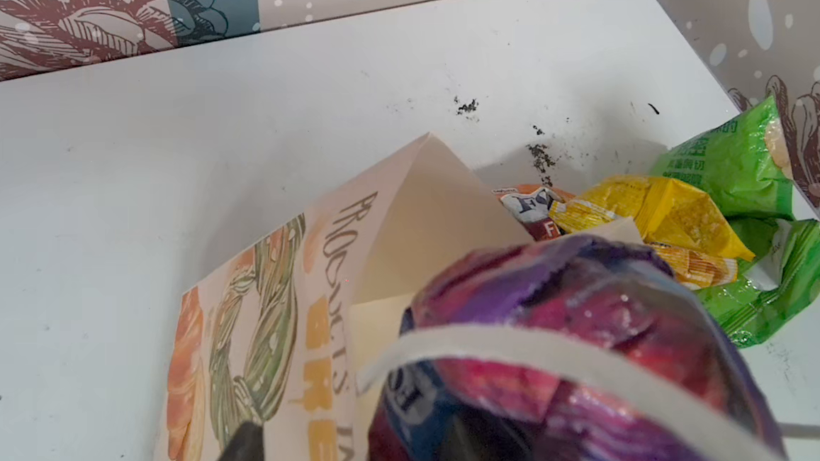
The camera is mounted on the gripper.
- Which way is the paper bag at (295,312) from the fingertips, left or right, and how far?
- 1.8 cm left
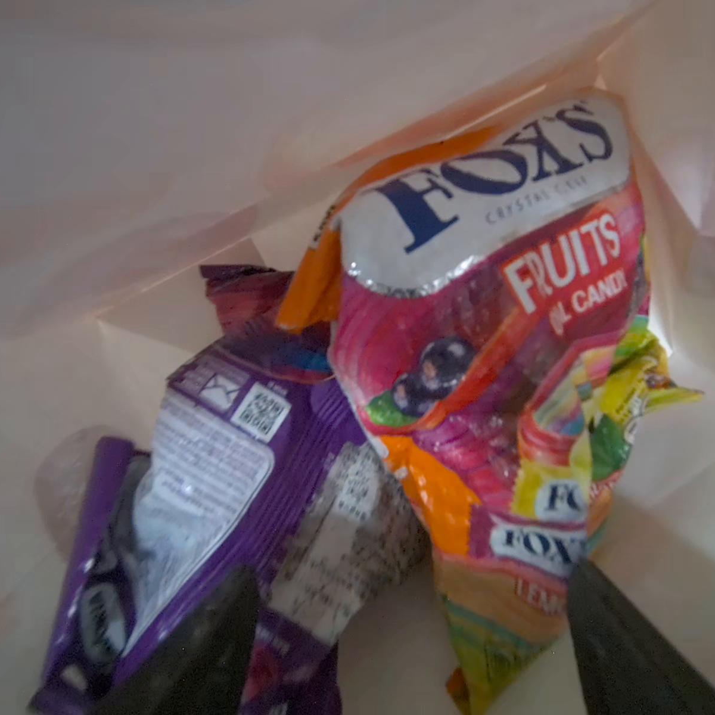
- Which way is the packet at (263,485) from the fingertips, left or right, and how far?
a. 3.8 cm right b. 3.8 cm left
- b. 3.8 cm left
